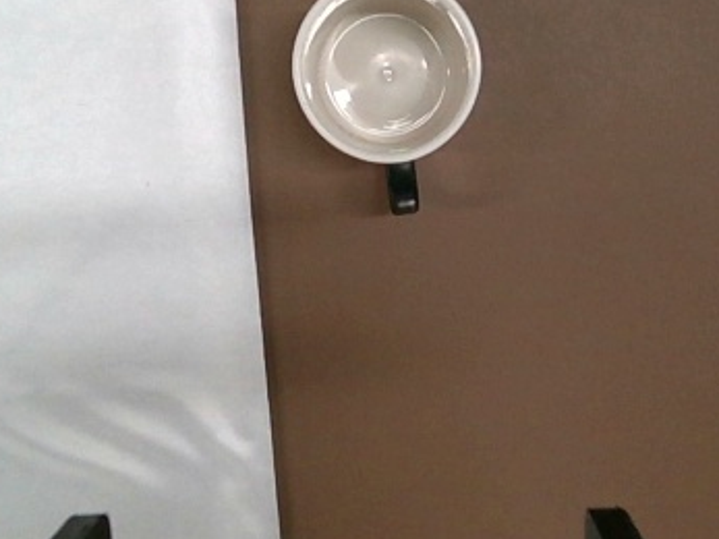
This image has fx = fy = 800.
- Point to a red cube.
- no red cube in this image
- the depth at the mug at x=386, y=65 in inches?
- 18.4 inches
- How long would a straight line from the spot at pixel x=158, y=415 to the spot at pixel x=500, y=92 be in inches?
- 11.6 inches
